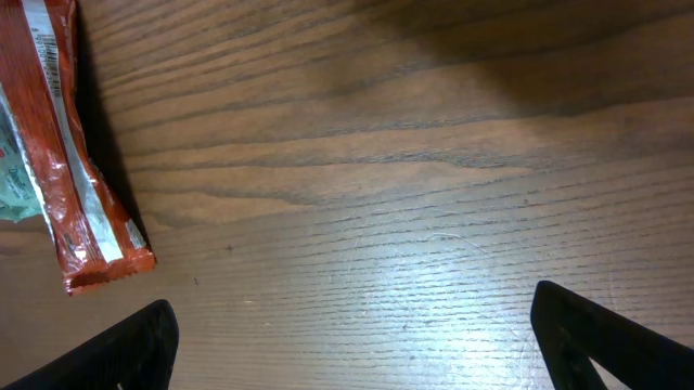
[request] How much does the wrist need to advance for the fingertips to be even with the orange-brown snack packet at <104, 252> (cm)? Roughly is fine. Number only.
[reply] 10
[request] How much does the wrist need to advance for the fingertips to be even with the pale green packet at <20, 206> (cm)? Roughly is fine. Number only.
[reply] 11
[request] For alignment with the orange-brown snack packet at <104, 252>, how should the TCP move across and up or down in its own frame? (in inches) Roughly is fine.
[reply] left 6, down 2
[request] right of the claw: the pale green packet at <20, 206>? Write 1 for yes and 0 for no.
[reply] 0
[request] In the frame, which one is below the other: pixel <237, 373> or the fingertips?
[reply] pixel <237, 373>
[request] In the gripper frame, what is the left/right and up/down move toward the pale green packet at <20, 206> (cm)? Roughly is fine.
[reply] left 19, down 2
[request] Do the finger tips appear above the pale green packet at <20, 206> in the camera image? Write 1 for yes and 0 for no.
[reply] 0
